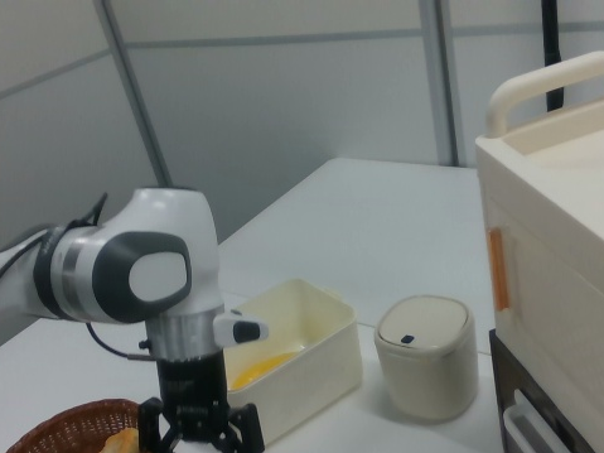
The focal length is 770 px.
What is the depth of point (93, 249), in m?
0.715
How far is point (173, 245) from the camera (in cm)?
75.5
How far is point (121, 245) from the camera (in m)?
0.716
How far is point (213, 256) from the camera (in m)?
0.815
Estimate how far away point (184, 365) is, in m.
0.826
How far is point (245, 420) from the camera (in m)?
0.831
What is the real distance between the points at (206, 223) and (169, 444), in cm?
25.9
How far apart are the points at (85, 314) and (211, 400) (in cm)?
17.2
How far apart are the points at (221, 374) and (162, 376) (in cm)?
6.4
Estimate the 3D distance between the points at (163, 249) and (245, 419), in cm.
21.3
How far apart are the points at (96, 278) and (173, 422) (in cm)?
22.3
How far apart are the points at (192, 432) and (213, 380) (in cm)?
7.3
